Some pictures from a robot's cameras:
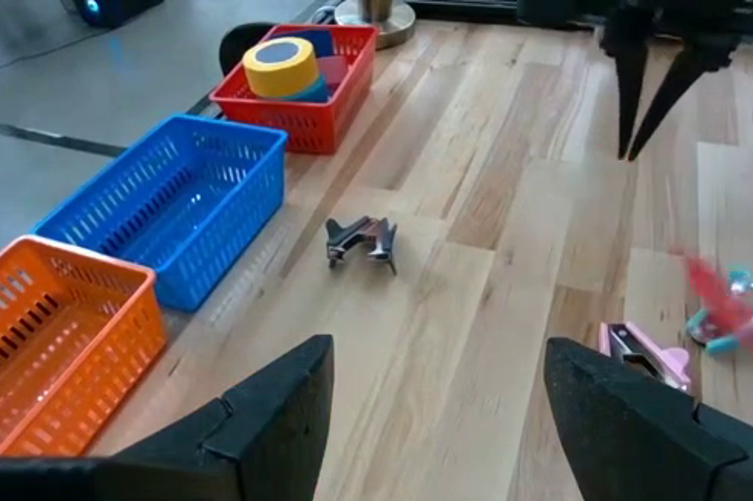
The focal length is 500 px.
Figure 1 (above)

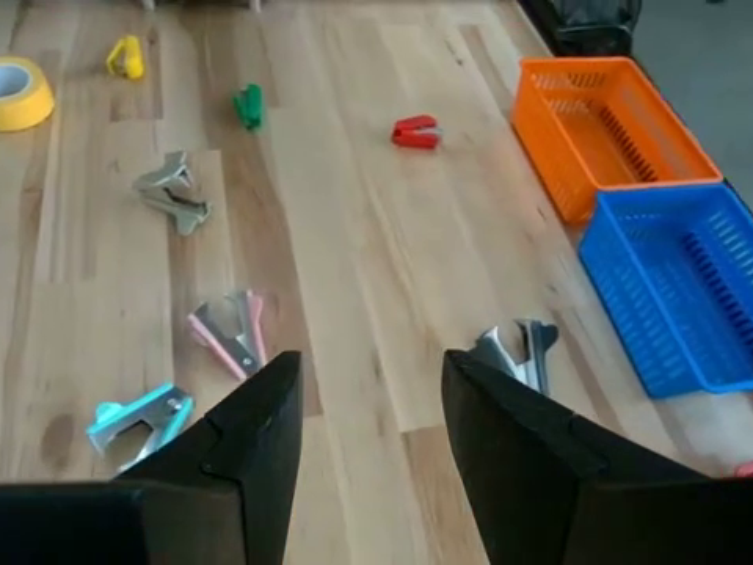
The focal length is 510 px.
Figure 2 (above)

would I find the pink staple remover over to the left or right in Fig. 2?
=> left
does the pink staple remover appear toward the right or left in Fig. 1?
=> right
